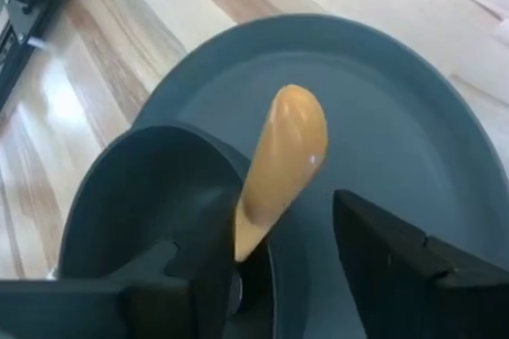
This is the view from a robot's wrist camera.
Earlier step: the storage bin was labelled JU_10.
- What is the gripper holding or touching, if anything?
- Possibly the smooth orange-tan object between its jaws
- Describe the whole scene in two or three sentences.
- A dark grey-blue plate and a matching bowl or cup sit on a striped wood-look surface. A smooth orange-tan object sticks up near the rim of the bowl or cup, between two dark gripper jaws. Part of a black object shows in the top left corner.
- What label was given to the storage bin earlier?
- JU_10
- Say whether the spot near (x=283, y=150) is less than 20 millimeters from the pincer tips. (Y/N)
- N
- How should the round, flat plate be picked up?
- By its rim, keeping it level
